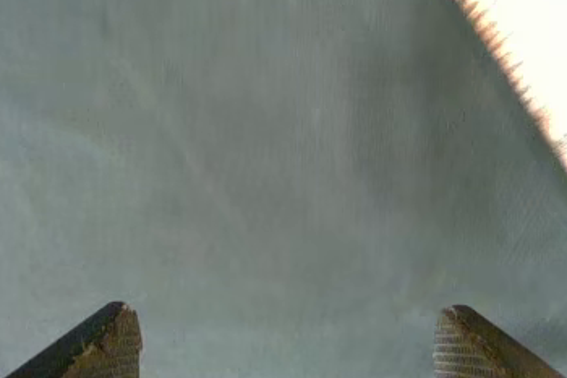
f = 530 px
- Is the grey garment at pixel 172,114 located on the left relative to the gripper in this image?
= yes
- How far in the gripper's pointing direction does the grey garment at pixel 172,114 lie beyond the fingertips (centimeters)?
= 10.2
